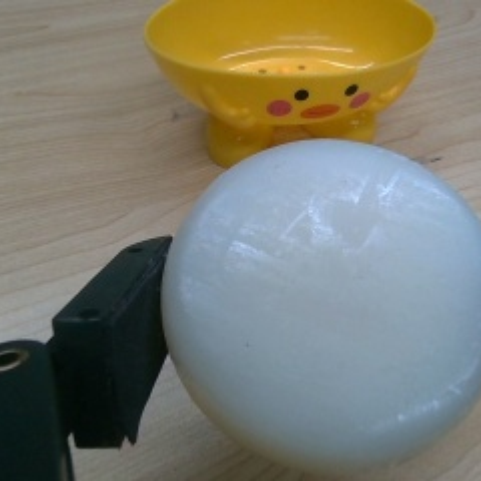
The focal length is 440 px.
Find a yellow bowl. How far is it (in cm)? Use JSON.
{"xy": [313, 37], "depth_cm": 21.9}
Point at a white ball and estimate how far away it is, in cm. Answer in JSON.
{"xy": [335, 293], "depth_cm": 7.5}
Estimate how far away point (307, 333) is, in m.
0.07
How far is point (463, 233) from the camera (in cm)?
8.1
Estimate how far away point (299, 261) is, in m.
0.08
